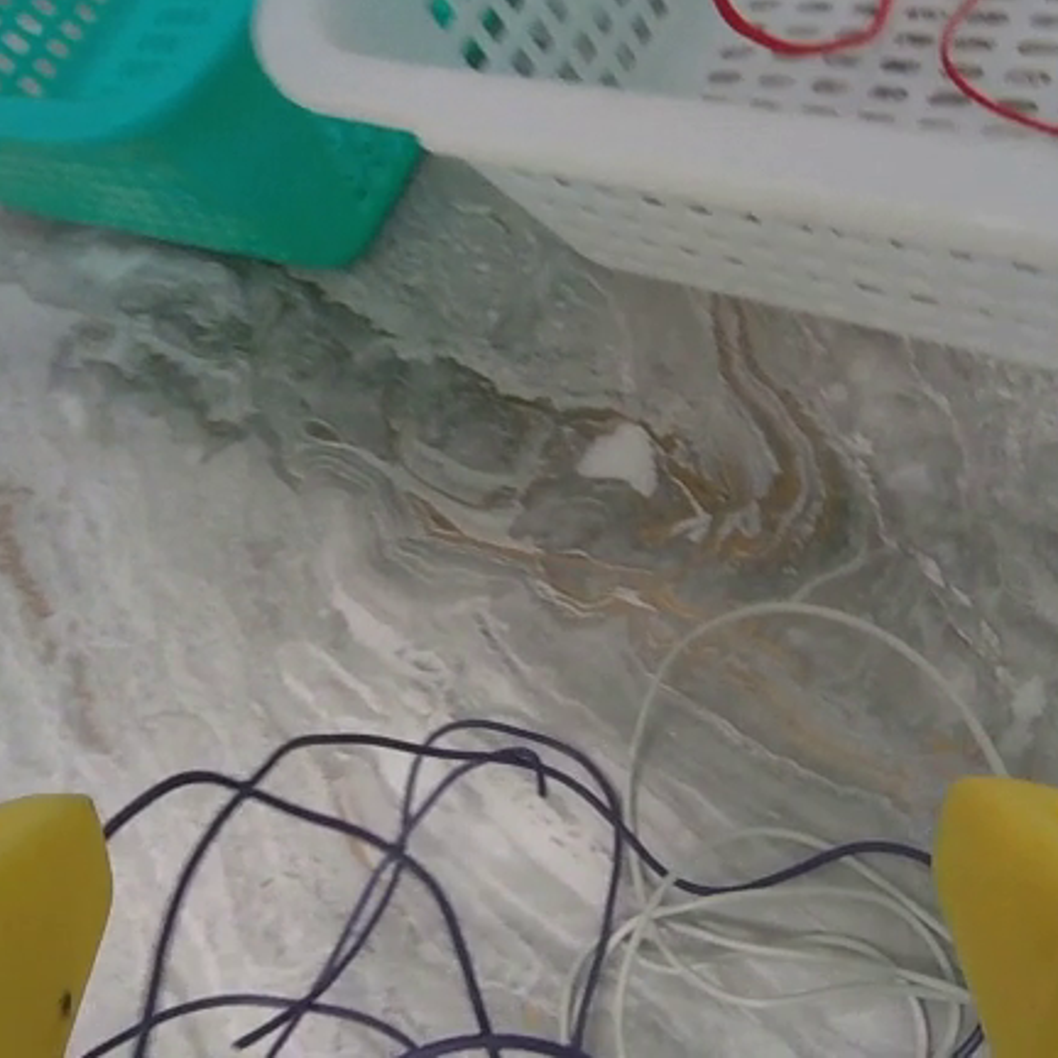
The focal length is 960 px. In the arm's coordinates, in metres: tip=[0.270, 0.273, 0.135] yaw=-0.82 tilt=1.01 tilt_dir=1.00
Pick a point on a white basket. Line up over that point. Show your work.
White basket: at (532, 104)
Spot straight below the gripper: (742, 924)
Gap right in the image ~ 0.002 m
Gap up in the image ~ 0.114 m
Image right, in the arm's axes = (cos(yaw), sin(yaw)) = (cos(-0.82), sin(-0.82)) = (0.682, -0.731)
Image up, in the arm's axes = (-sin(yaw), cos(yaw)) = (0.731, 0.682)
Move = gap right * image right + gap up * image up = 0.002 * (0.682, -0.731) + 0.114 * (0.731, 0.682) = (0.085, 0.076) m
Target = tip + move = (0.270, 0.273) + (0.085, 0.076) = (0.355, 0.349) m
Length of the move = sqrt(0.085**2 + 0.076**2) = 0.114 m
Lined up before the move (within 0.02 m)? 0.114 >= 0.02, so no
